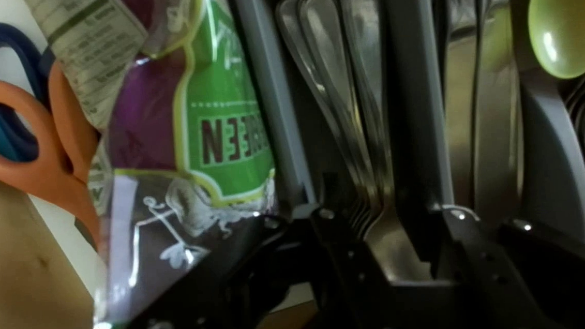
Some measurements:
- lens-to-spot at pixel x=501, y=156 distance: 0.193 meters
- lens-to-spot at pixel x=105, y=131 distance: 0.117 meters
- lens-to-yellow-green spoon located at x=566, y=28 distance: 0.159 meters
